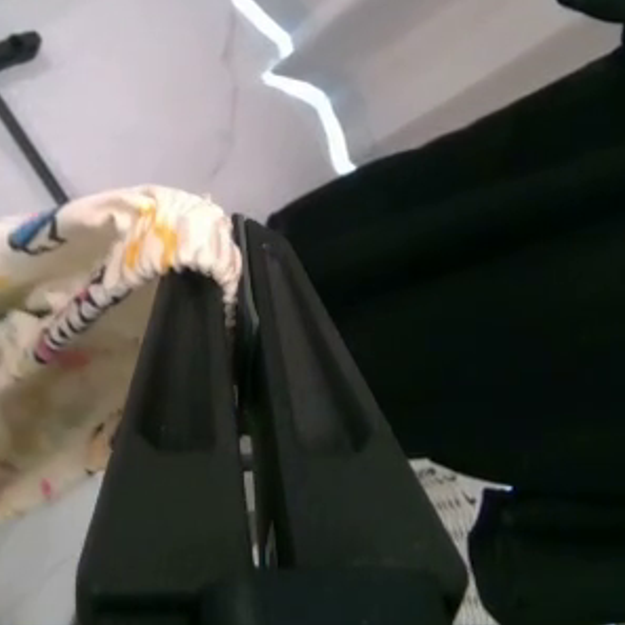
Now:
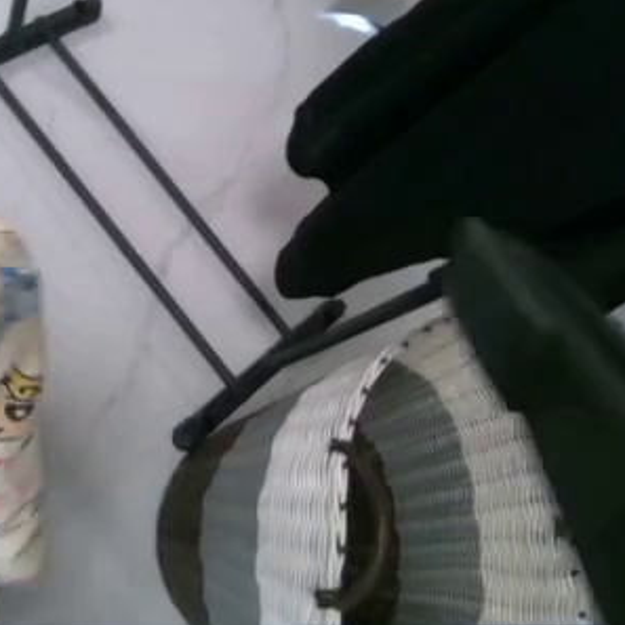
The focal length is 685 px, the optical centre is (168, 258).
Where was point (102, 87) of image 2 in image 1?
[33, 136]
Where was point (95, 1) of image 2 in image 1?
[33, 37]
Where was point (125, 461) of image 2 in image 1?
[32, 578]
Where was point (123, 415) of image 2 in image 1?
[33, 523]
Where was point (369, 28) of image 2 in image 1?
[318, 92]
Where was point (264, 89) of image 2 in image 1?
[207, 149]
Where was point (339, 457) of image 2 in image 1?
out of view
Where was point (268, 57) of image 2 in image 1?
[214, 114]
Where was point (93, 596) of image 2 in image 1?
out of view
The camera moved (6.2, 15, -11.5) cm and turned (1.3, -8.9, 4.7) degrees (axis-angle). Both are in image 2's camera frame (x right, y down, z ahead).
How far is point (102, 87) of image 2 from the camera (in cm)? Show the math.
In image 1: (33, 136)
Lens distortion: small
Without the rotation = (33, 136) rotated by (-1.3, 8.9, -4.7) degrees = (133, 161)
Shift in y = 161 - 87 = 74 px
Pixels from centre = 161 - 258 = -97 px
Depth = (focal length * move down - pixels from centre * move ahead) / shift = (685 * 15 - (-97) * (-11.5)) / 74 = (10275 - 1115.5) / 74 = 9159.5 / 74 = 123.8 cm
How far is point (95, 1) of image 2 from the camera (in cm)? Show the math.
In image 1: (33, 37)
Lens distortion: small
Without the rotation = (33, 37) rotated by (-1.3, 8.9, -4.7) degrees = (125, 65)
Shift in y = 65 - 1 = 64 px
Pixels from centre = 65 - 258 = -193 px
Depth = (focal length * move down - pixels from centre * move ahead) / shift = (685 * 15 - (-193) * (-11.5)) / 64 = (10275 - 2219.5) / 64 = 8055.5 / 64 = 125.9 cm
